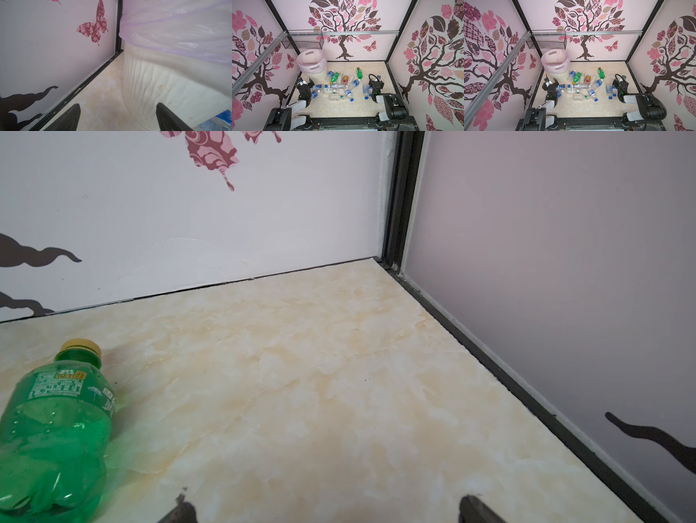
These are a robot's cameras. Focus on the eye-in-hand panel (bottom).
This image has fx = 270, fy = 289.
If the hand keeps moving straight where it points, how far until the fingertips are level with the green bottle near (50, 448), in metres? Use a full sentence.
Ignoring sideways offset, the green bottle near (50, 448) is ahead of the fingertips along the gripper's pointing direction by 0.067 m.
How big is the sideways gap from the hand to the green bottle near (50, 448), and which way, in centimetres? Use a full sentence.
The side offset from the fingertips to the green bottle near (50, 448) works out to 17.3 cm left.
